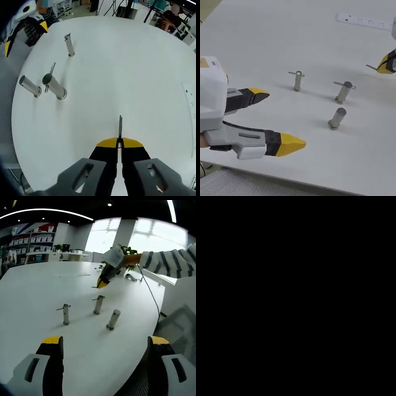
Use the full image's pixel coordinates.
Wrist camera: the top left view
Tell me how far into the scene pixel (118, 48) sits, measured from the camera.
Answer: The depth is 8.7 in.
does pixel (72, 112) sit closer to the lens than pixel (158, 79) does
Answer: Yep
Give me the range from the camera to pixel (70, 81).
Answer: I'd say 7.3 in.
depth from camera for pixel (106, 133)
Answer: Around 5.9 in.
How far away does pixel (76, 34) sit from the point where this was shot?
Answer: Close to 9.8 in.
Find the distance between pixel (47, 111) and the camera.
Answer: Roughly 6.4 in.
